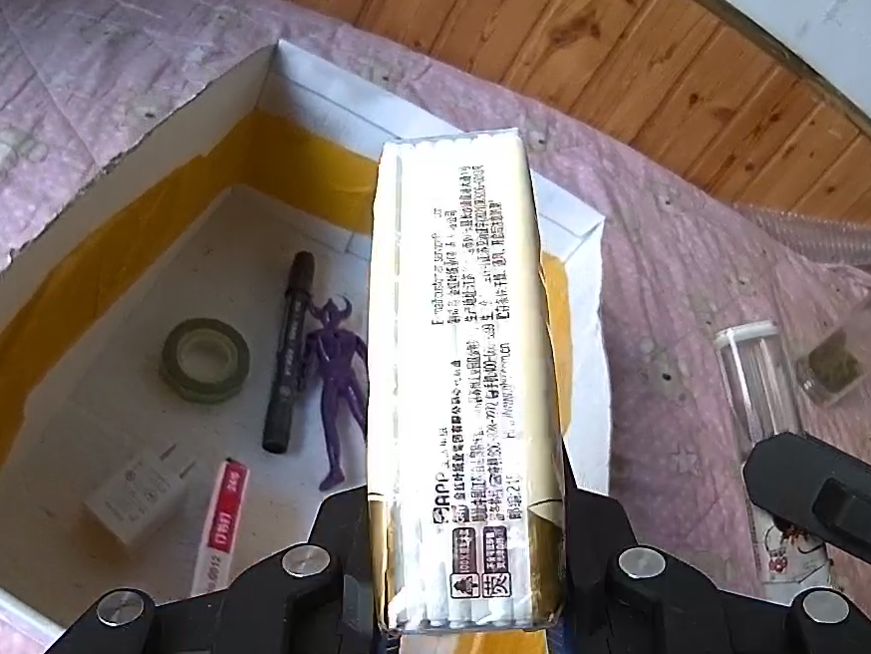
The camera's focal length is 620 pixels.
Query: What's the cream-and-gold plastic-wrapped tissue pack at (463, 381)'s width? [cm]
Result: 2.4
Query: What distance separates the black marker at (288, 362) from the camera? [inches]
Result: 12.6
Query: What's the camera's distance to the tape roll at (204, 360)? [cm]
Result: 30.6
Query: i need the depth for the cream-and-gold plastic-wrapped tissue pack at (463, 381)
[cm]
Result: 7.9
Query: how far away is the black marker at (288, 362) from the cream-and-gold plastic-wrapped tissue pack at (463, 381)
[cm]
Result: 26.2
